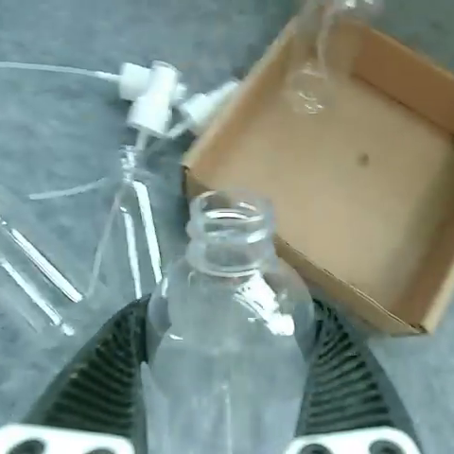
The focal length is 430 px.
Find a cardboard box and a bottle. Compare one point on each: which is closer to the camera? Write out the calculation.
Cardboard box: at (382, 183), depth ~ 27.9 cm
Bottle: at (218, 396), depth ~ 11.0 cm
Comparison: 11.0 < 27.9
Answer: bottle
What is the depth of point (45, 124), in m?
0.266
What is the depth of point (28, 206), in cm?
24.8
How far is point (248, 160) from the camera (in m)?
0.273
